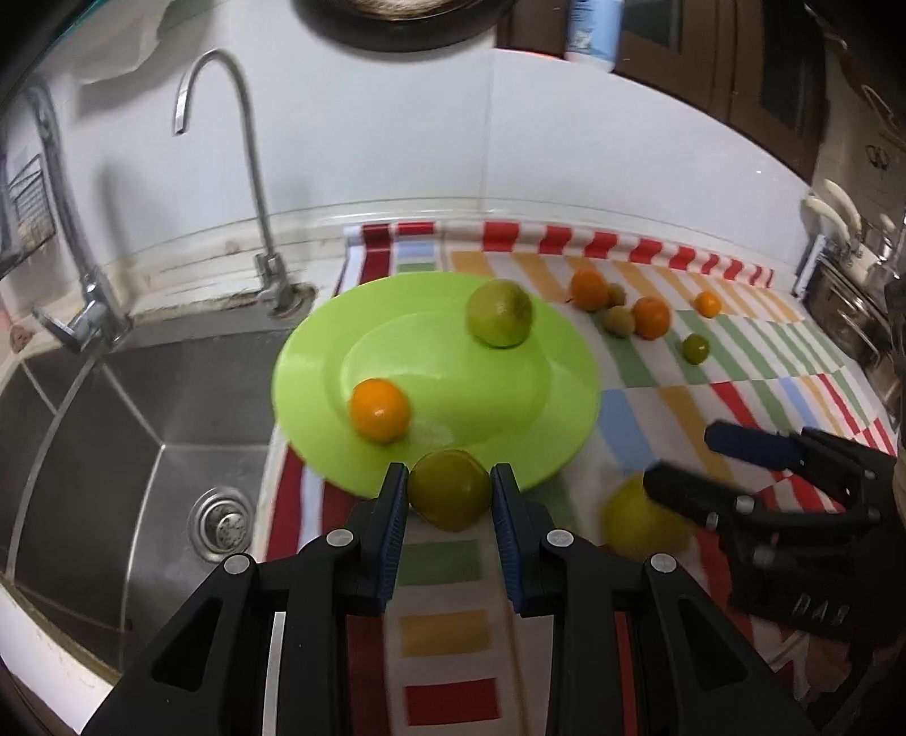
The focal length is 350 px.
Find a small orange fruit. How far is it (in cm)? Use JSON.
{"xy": [379, 407], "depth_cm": 18.4}
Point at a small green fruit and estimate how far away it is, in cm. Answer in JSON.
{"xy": [498, 310], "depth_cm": 23.2}
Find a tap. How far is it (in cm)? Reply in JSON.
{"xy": [278, 295], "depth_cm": 29.7}
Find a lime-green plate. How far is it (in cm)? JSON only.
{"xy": [524, 407], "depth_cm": 22.0}
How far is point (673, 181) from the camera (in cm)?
34.1
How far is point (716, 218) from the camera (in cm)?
37.6
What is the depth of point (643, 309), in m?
0.28
